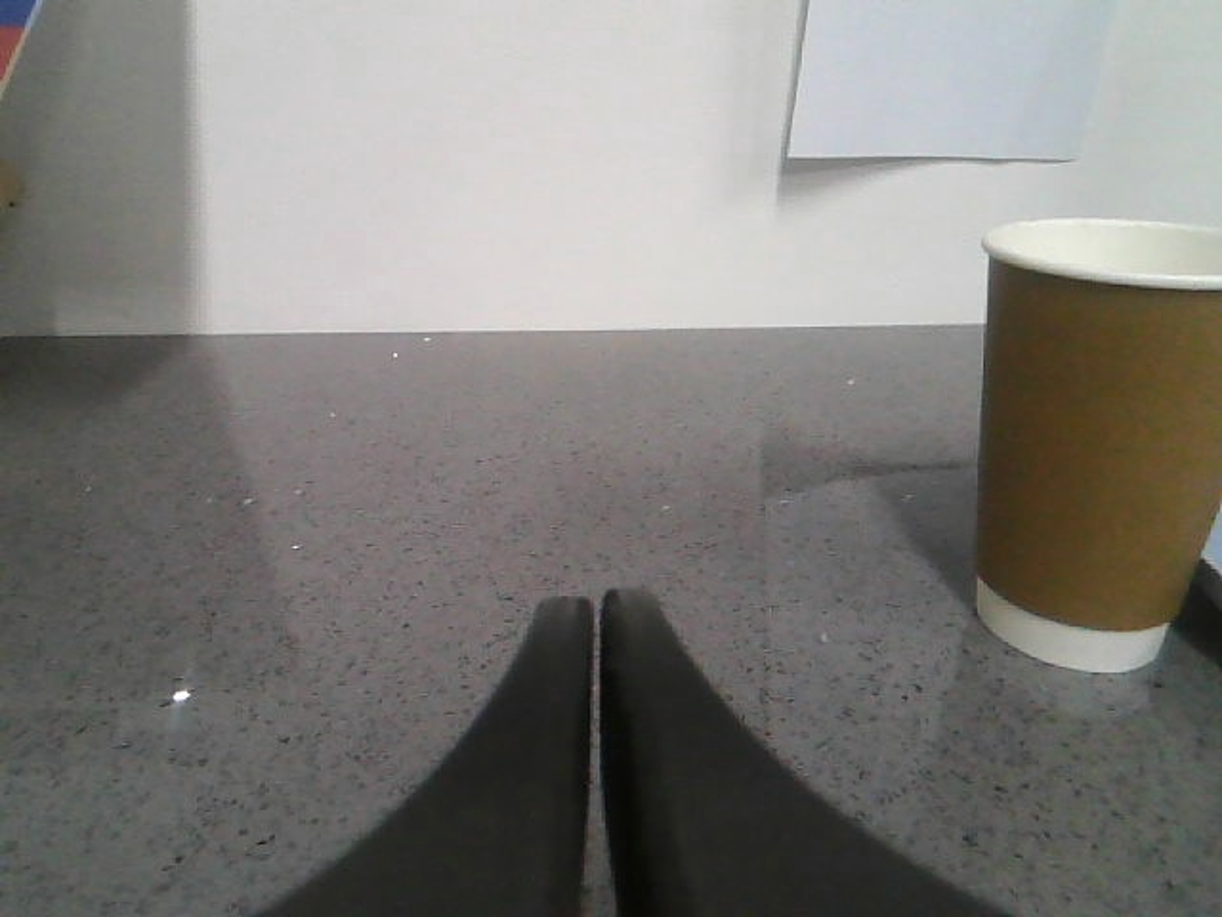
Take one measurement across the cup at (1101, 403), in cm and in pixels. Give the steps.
Real size ≈ 14.8 cm
Edges: (1094, 673), (1106, 221)
Apparent size = √((1106 − 1094)² + (673 − 221)²) = 452 px
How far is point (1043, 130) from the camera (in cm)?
62.4
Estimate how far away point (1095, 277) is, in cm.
25.1
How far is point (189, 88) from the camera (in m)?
0.605
